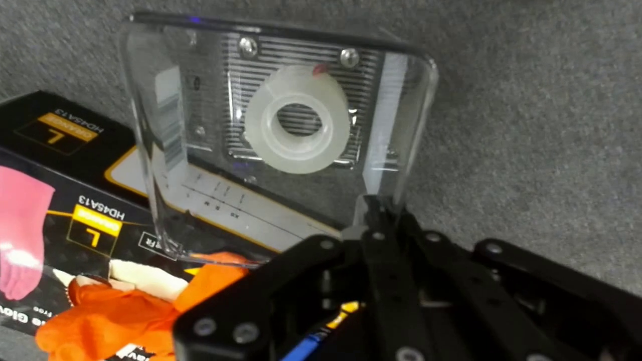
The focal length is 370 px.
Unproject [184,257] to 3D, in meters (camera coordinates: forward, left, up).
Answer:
(0.188, 0.070, -0.039)

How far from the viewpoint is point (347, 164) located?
0.719 ft

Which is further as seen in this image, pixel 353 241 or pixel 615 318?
pixel 353 241

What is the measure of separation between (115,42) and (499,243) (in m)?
0.205

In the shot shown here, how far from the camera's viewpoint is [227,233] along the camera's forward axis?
0.634 ft

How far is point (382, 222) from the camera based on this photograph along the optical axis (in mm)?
140

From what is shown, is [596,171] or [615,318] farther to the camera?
[596,171]

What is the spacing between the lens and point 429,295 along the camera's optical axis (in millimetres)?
112

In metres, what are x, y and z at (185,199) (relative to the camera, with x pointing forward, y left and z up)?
(0.197, 0.072, -0.009)

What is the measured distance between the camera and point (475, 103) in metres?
0.200

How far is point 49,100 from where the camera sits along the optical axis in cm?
20.5

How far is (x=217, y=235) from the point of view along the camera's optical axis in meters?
0.190

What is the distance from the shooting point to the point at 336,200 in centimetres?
23.1

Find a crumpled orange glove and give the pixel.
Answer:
(115, 321)

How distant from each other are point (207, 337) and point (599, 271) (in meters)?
0.275

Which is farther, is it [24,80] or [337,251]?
[24,80]

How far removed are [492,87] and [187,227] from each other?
0.175 meters

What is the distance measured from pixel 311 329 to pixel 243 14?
15.2 cm

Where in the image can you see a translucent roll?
(333,111)
